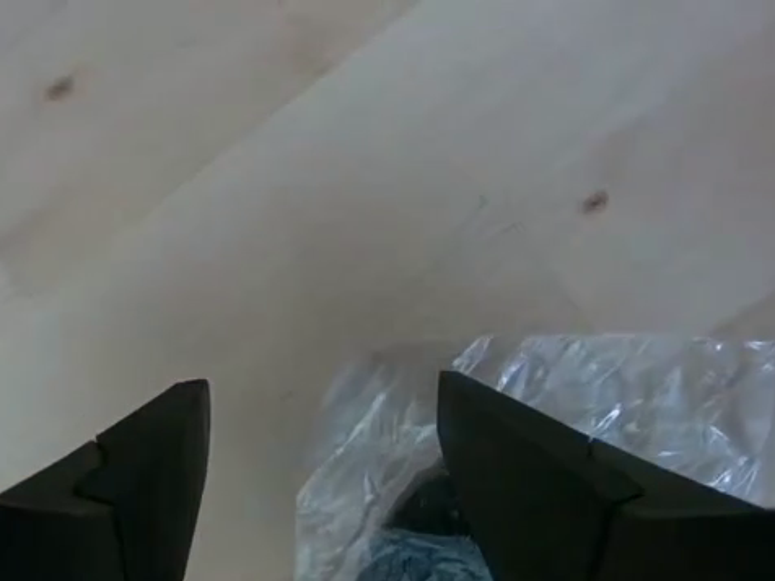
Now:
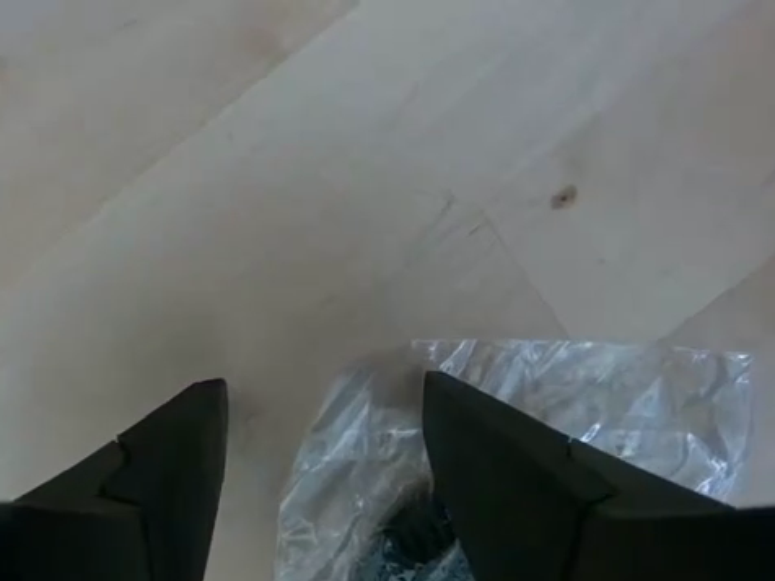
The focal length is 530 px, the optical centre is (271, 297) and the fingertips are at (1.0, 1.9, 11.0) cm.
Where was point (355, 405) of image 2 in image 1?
[365, 398]
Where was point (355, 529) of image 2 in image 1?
[369, 518]
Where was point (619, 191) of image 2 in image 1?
[652, 196]
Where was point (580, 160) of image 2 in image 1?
[613, 167]
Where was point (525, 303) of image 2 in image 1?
[546, 299]
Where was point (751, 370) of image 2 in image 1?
out of view
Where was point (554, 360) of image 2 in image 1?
[569, 353]
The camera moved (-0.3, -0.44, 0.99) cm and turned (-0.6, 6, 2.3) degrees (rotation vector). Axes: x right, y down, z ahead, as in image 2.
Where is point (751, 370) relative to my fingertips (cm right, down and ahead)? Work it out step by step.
Same point in image 1: out of view, so can't triangulate
Depth: about 11.0 cm
Right of the camera = (x - centre x) * depth / focal length = (751 - 271) * 11.0 / 530 = 10.0 cm
Down from the camera = (y - centre y) * depth / focal length = (370 - 297) * 11.0 / 530 = 1.5 cm
Offset = (right, down, depth) - fingertips = (10.0, 1.5, 11.0) - (1.0, 1.9, 11.0) = (9.0, -0.4, 0.0) cm
Between the fingers? no
